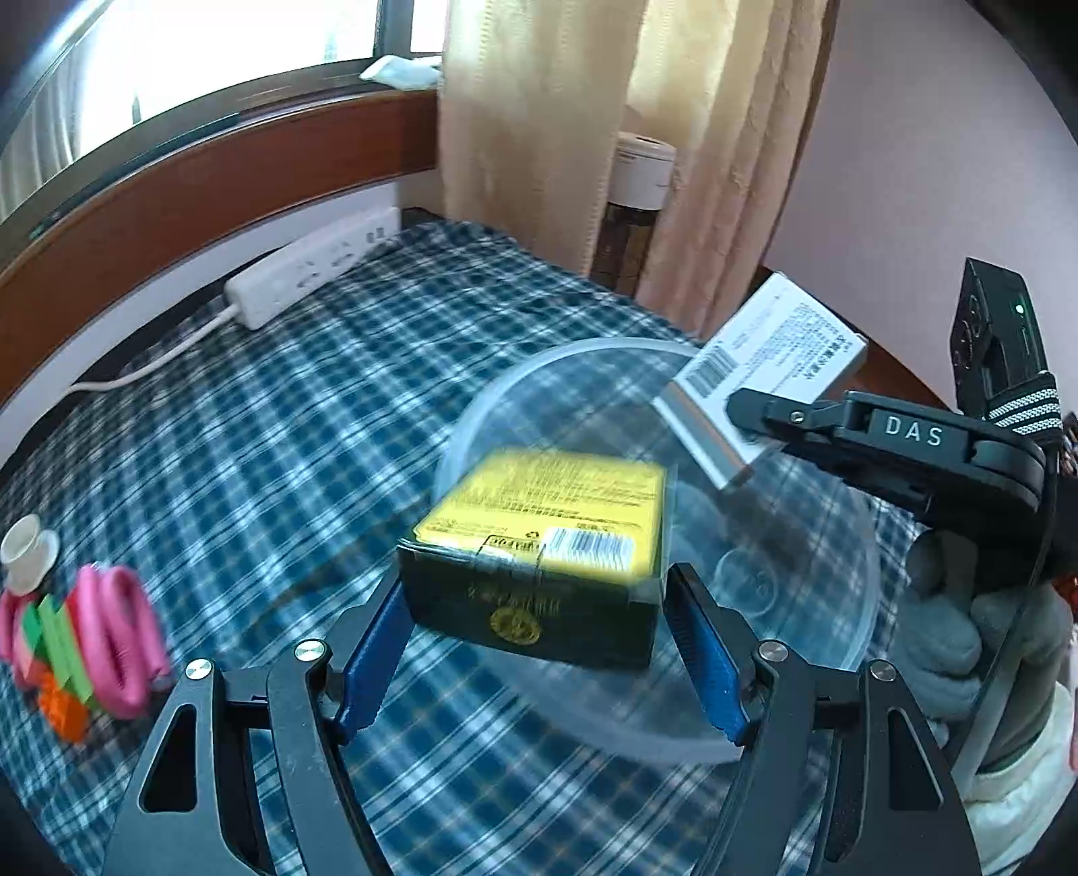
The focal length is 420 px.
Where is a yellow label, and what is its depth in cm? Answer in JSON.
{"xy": [566, 512], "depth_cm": 10.1}
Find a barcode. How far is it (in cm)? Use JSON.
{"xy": [574, 546], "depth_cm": 9.1}
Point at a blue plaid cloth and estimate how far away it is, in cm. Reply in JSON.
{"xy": [260, 476], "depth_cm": 19.0}
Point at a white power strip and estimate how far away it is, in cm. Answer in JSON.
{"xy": [331, 251], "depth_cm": 30.0}
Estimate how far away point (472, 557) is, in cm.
8.9
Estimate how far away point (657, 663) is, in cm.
15.8
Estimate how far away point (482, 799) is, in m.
0.12
